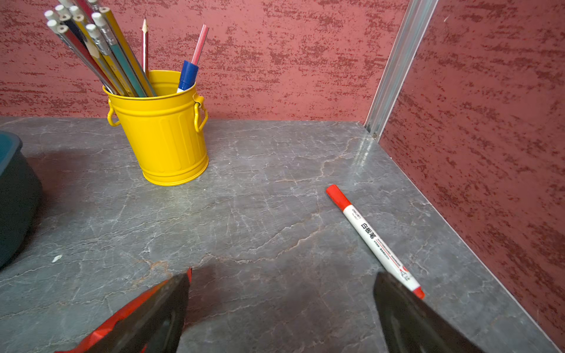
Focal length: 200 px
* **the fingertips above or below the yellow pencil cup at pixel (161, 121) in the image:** below
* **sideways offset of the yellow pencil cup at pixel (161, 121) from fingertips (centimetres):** left 13
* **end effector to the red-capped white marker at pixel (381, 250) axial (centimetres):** 9
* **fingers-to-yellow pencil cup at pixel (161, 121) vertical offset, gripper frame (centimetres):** up 4
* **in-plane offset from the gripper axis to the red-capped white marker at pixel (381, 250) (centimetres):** right 11 / down 7
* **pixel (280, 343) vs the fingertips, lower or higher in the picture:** lower
